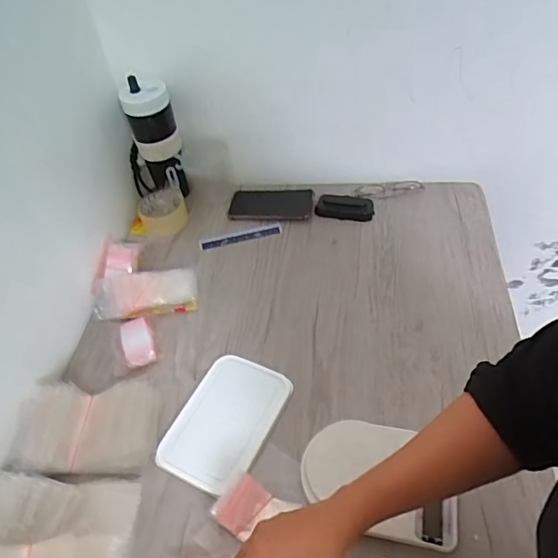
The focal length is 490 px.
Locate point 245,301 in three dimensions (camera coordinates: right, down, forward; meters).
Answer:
(-0.056, 0.038, 0.813)

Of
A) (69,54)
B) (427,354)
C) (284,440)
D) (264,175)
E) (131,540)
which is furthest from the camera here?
(264,175)

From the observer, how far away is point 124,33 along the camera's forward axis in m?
0.764

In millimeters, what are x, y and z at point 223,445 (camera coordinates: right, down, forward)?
(-74, 221, 652)

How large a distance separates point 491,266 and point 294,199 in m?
0.369

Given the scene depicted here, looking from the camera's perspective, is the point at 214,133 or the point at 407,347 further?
the point at 214,133

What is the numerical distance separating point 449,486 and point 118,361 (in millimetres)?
499

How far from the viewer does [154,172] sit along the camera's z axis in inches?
36.97

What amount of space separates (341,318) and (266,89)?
378mm

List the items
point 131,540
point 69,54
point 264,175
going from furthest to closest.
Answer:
point 264,175 → point 69,54 → point 131,540

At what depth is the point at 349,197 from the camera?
0.927 m

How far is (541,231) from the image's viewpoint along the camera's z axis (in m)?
1.082

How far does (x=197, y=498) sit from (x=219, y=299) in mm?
314

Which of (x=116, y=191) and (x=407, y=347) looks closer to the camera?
(x=407, y=347)

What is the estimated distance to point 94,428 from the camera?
2.162 feet

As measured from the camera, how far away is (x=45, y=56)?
2.774 ft

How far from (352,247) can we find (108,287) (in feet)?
1.374

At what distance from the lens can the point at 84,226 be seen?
112.5cm

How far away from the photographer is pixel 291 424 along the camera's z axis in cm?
66.9

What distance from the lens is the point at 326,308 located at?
2.582 feet

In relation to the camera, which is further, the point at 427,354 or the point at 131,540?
the point at 427,354

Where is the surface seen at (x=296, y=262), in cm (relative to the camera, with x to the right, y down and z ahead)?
(3.1, -2.8, 84.5)

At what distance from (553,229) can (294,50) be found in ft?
2.447
